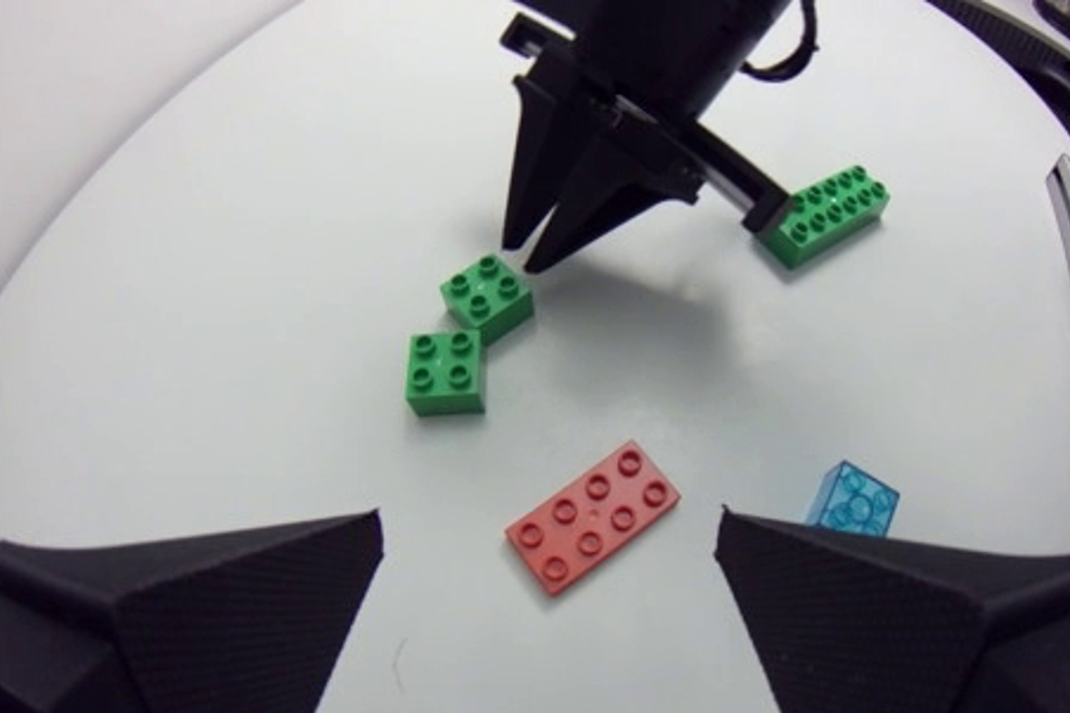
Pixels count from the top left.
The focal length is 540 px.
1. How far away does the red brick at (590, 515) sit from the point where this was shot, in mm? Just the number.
200
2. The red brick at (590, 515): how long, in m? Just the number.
0.062
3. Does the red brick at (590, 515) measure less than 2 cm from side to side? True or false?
false
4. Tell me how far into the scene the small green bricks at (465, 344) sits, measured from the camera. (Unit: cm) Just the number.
22.4
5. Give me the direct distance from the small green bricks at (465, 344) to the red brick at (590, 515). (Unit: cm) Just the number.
8.7
